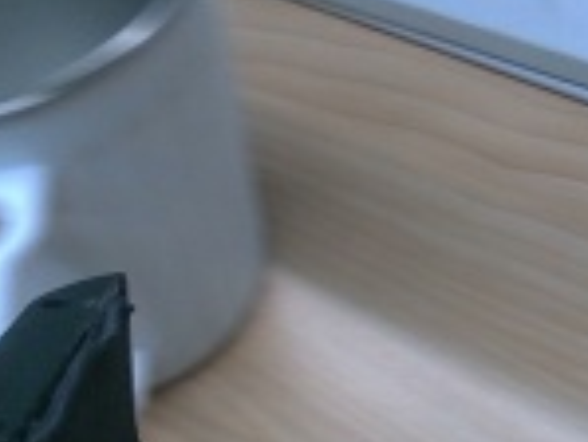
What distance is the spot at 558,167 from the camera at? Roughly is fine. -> 247 millimetres
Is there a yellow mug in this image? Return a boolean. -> False
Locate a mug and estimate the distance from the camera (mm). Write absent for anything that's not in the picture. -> 45,132, 140 millimetres
